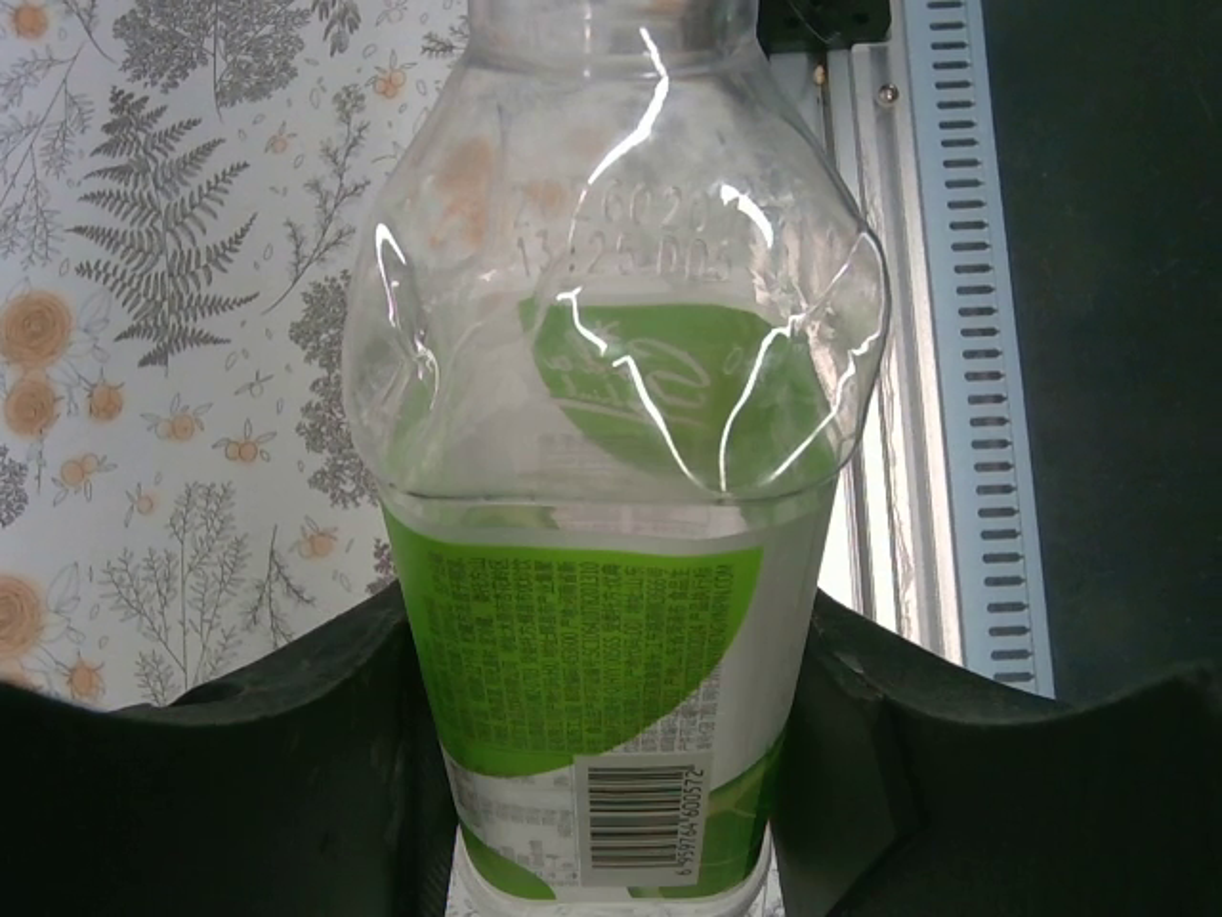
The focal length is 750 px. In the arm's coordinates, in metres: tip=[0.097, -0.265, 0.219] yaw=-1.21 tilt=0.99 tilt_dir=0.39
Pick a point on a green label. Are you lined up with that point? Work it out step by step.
Green label: pixel (558, 650)
Going straight down, the gripper lands at: (610, 554)
Offset right in the picture ≈ -0.002 m
Offset up in the picture ≈ -0.010 m
Picture right, in the arm's axes = (cos(yaw), sin(yaw)) = (cos(-1.21), sin(-1.21)) = (0.353, -0.936)
Picture up, in the arm's axes = (-sin(yaw), cos(yaw)) = (0.936, 0.353)
Move = offset right × picture right + offset up × picture up = -0.002 × (0.353, -0.936) + (-0.010) × (0.936, 0.353) = (-0.010, -0.002) m
Target = tip + move = (0.097, -0.265) + (-0.010, -0.002) = (0.087, -0.267) m
Distance to move = √((-0.010)² + (-0.002)²) = 0.010 m
Lined up (within 0.02 m)? 0.010 < 0.02, so yes
